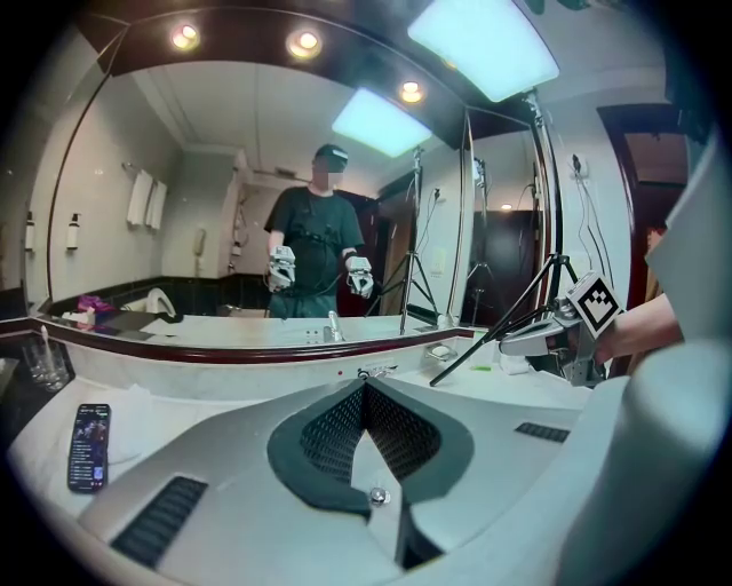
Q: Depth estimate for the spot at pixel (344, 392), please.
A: About 3.5 inches
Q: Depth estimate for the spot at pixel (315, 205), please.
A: About 34.1 inches
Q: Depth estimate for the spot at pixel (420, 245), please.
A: About 44.5 inches
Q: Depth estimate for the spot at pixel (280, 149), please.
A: About 53.7 inches
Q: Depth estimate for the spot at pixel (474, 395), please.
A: About 15.9 inches
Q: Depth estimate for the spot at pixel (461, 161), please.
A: About 34.7 inches
